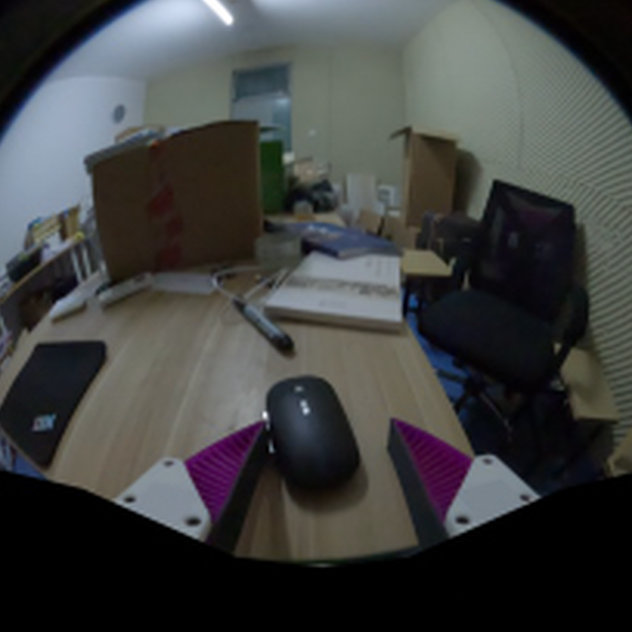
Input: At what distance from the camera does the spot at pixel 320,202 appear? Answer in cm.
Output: The camera is 106.7 cm from the spot at pixel 320,202.
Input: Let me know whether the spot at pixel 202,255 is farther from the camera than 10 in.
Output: yes
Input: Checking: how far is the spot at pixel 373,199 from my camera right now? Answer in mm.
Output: Approximately 3101 mm.
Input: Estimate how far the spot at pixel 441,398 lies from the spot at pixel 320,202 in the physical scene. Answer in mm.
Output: That's roughly 1012 mm.
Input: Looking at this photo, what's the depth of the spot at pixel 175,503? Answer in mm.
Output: 67 mm, roughly.
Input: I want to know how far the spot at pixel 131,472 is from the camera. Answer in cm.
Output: Depth: 14.9 cm.
